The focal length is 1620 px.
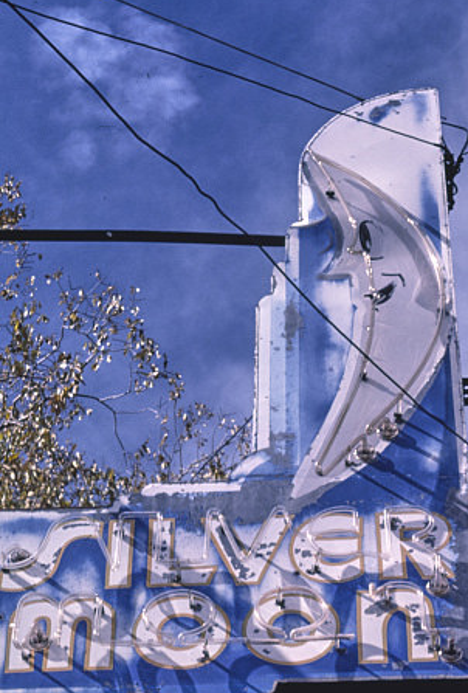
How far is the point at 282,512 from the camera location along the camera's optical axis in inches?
387

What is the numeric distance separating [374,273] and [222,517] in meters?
2.23

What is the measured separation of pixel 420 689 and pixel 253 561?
133 centimetres

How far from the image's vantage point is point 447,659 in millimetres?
8844

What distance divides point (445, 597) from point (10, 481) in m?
7.66

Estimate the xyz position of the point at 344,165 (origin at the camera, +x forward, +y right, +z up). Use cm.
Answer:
(1186, 80, 130)

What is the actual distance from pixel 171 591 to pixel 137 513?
0.68 m

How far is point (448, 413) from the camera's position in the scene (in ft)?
34.0

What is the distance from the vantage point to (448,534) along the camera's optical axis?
31.4ft

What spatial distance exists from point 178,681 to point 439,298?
3457 mm

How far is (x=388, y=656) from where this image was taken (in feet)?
29.2

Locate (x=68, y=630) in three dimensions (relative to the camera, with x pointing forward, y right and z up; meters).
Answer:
(9.30, -0.96, -1.64)

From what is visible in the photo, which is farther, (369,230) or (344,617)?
(369,230)

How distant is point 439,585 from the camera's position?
9239 mm

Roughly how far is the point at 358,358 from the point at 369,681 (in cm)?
250

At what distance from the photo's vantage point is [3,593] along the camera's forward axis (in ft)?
31.3

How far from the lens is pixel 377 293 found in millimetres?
10961

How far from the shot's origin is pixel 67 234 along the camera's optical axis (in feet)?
39.9

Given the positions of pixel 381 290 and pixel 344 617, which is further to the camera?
pixel 381 290

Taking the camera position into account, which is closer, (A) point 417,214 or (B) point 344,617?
(B) point 344,617

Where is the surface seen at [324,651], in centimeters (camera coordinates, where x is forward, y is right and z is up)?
(897, 51, -171)
